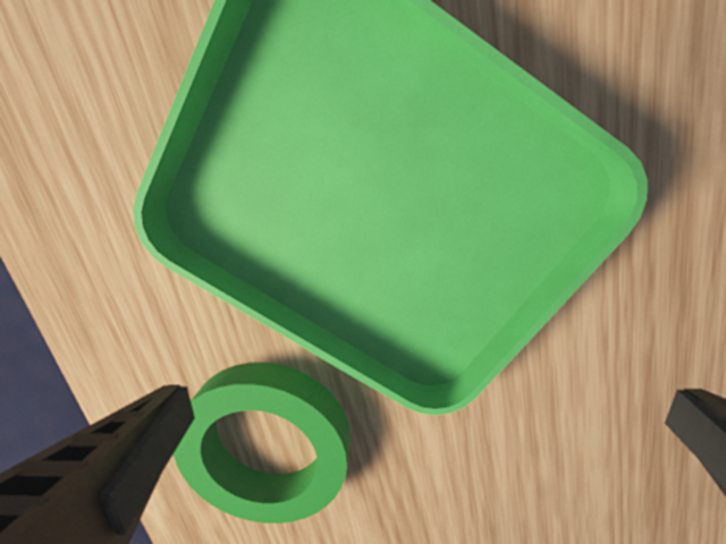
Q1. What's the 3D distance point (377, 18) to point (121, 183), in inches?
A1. Roughly 6.4 inches.

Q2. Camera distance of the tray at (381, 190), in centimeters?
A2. Roughly 19.9 centimeters.

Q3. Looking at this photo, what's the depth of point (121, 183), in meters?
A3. Roughly 0.211 meters.

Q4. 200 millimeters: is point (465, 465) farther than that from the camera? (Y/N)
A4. Y.

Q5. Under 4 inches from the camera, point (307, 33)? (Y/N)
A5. N.

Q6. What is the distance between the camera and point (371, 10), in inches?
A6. Roughly 6.8 inches.

